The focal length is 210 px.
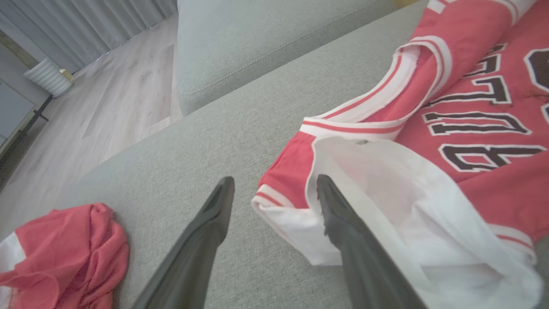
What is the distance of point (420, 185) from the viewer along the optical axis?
10.9 centimetres

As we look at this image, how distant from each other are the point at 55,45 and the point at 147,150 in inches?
153.52

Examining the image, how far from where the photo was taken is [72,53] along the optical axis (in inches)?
107.67

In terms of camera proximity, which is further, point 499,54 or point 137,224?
point 137,224

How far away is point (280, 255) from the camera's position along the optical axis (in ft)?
0.49

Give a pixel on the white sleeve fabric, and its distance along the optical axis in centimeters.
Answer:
(385, 180), 11.8 centimeters

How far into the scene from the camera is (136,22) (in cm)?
274.4

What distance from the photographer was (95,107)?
5.390ft

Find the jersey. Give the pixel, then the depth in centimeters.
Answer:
(472,128), 13.9 centimeters

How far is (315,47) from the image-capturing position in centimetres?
44.0

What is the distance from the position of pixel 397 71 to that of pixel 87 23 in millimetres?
3912

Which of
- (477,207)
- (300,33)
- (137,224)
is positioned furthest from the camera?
(300,33)

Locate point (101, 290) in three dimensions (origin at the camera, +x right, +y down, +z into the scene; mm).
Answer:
(-142, 104, 164)

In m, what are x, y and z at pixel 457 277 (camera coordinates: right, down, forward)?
(0.087, 0.054, 0.095)

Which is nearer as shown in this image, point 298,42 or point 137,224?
point 137,224

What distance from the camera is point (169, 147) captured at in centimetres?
29.0

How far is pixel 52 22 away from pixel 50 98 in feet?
3.22

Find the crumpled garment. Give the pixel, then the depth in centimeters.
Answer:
(73, 244), 17.7 centimeters

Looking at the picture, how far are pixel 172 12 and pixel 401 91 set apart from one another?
3.62 metres

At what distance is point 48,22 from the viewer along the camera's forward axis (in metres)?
2.43
